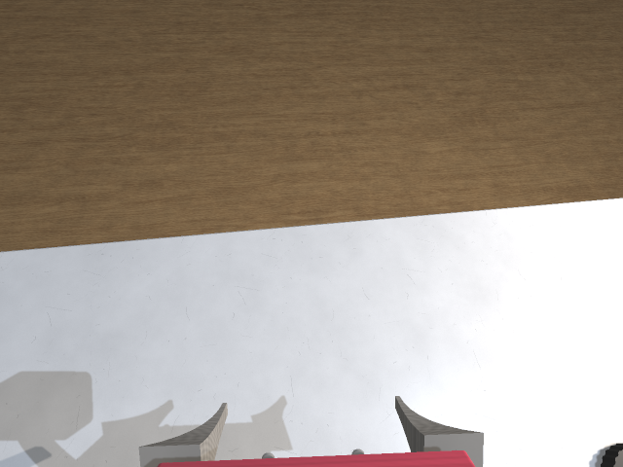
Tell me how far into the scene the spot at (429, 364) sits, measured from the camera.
approx. 30.0 cm

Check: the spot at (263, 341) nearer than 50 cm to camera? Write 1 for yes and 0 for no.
1

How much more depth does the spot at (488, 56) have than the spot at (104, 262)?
approx. 170.4 cm

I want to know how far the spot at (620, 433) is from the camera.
approx. 28.3 cm

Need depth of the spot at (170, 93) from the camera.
approx. 169.1 cm

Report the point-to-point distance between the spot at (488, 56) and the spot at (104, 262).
approx. 240.0 cm

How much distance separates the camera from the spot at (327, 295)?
approx. 32.6 cm

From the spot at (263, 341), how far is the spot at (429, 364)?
approx. 15.1 cm

